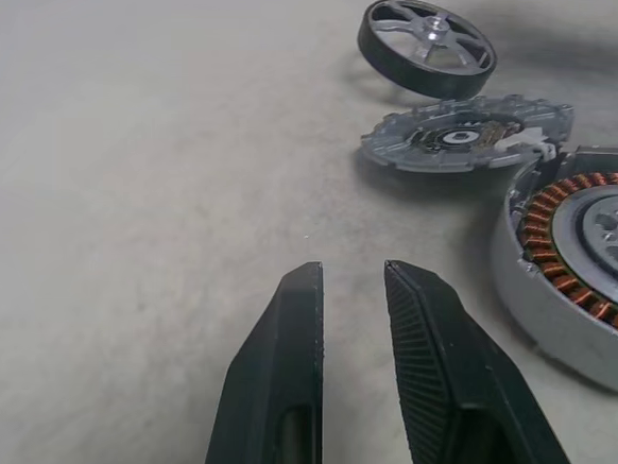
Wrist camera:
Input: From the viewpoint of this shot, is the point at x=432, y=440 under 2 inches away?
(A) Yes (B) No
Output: B
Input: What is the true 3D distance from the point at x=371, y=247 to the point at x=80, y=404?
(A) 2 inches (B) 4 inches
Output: B
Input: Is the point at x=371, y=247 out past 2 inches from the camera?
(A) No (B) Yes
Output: B
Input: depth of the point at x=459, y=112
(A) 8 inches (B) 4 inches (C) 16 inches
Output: A
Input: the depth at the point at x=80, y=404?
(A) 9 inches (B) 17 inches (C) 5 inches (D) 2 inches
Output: C
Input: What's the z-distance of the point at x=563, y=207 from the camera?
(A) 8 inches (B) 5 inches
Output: B
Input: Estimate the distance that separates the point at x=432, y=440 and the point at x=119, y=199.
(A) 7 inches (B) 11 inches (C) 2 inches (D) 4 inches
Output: A
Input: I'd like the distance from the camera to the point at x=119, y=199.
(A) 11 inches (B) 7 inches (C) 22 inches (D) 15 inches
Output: B
